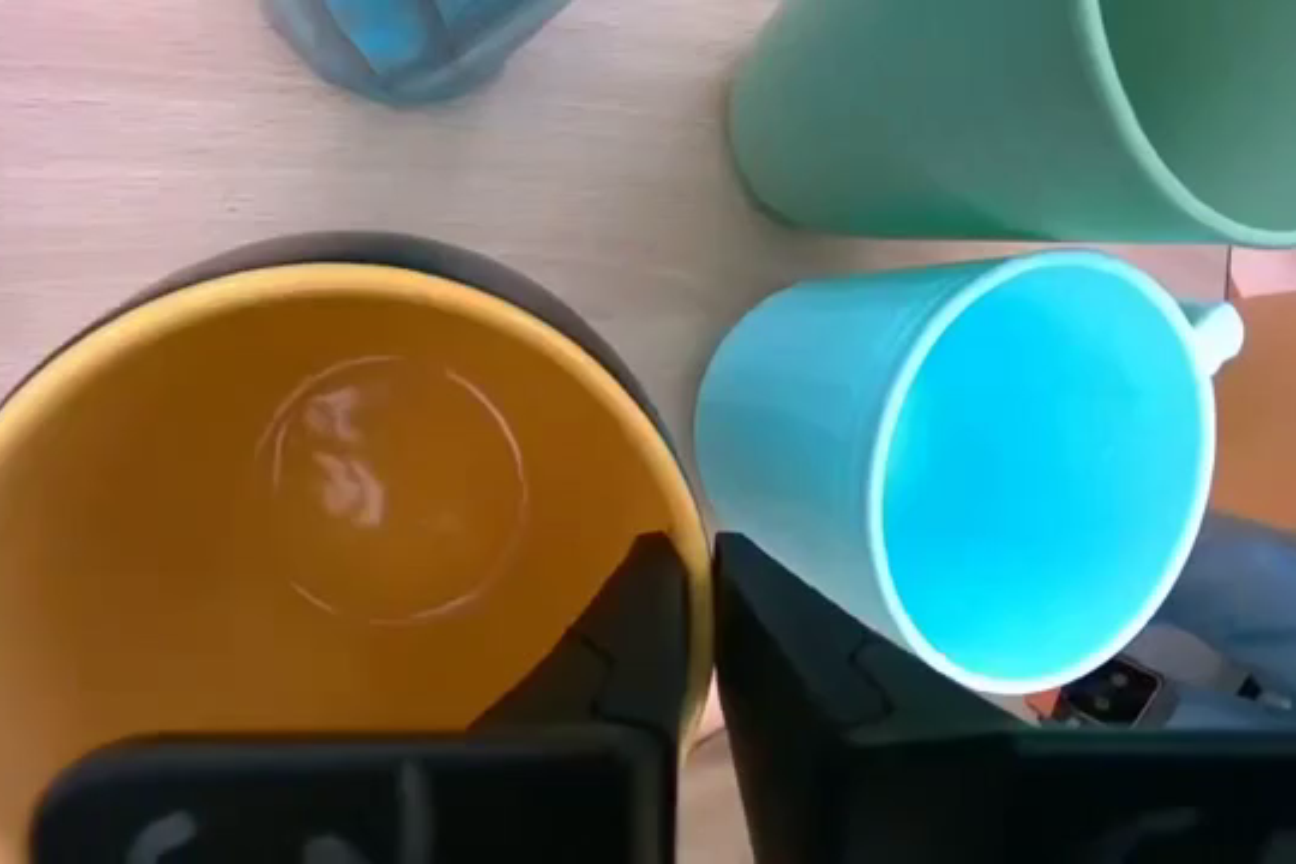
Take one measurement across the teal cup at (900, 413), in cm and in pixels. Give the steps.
Actual size ≈ 11.3 cm
Edge pixels: (725, 339), (1194, 537)
Size in pixels = sqrt((1194 - 725)^2 + (537 - 339)^2) = 509 px
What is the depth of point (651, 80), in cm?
19.8
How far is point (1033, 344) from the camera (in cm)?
17.8
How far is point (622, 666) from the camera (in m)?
0.068
